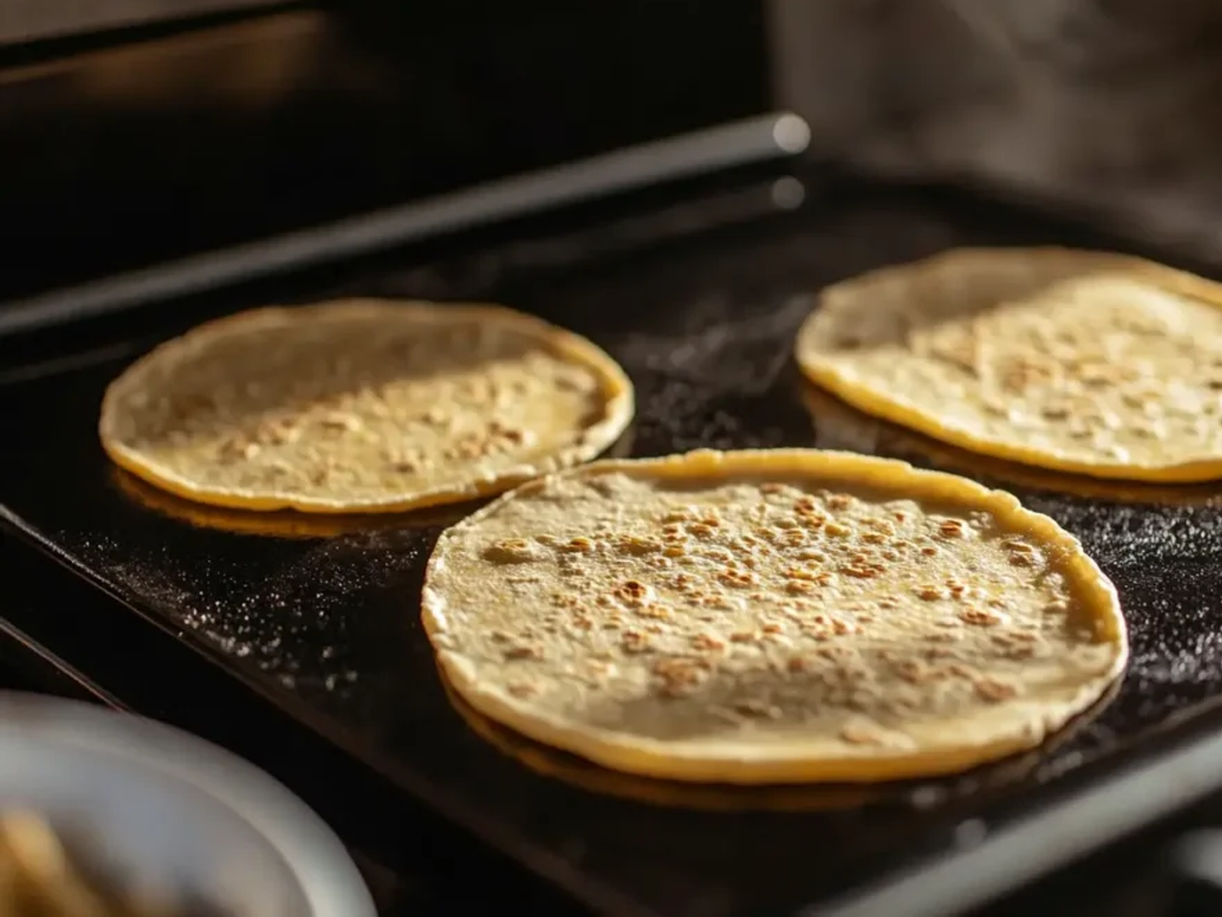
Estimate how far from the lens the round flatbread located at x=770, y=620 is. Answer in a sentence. The camera sees the round flatbread located at x=770, y=620 at a depth of 59.9 centimeters.
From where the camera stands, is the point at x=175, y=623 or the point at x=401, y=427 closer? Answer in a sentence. Of the point at x=175, y=623 and the point at x=401, y=427, the camera is closer to the point at x=175, y=623.
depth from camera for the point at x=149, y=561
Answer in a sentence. The camera sees the point at x=149, y=561 at a depth of 63.4 centimeters.
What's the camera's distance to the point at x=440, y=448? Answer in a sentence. The point at x=440, y=448 appears at a camera distance of 68.5 centimeters.
